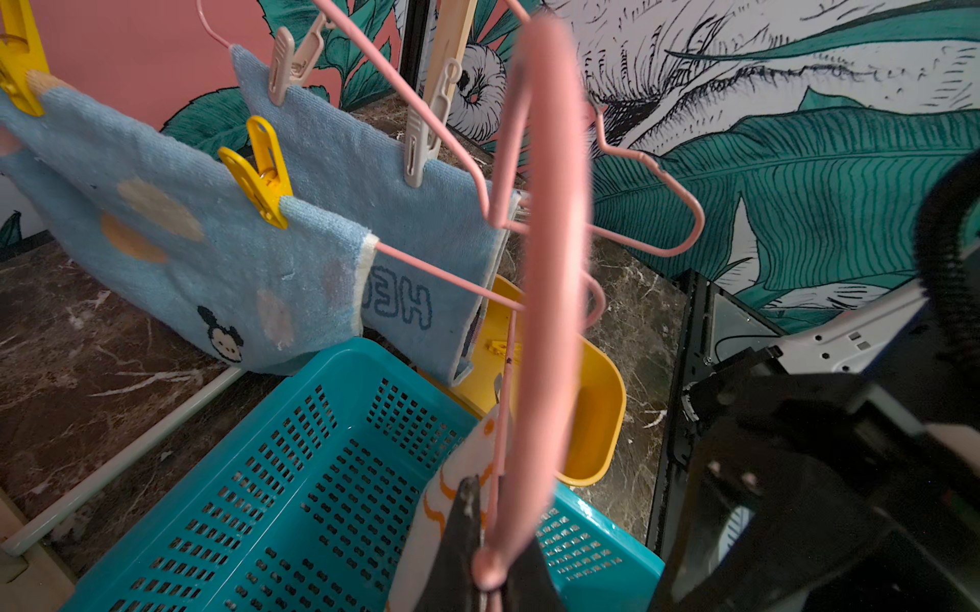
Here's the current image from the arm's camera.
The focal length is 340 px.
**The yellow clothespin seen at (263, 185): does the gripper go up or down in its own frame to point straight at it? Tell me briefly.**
It's up.

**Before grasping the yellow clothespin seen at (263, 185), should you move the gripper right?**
No.

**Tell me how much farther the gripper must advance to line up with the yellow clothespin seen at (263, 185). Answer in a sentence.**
The approach depth from the fingertips to the yellow clothespin seen at (263, 185) is about 107 millimetres.

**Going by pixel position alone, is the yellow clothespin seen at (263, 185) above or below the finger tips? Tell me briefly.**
The yellow clothespin seen at (263, 185) appears above the finger tips in the picture.

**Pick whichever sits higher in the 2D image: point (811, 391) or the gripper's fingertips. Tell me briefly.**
In the 2D image, point (811, 391) appears higher than the gripper's fingertips.

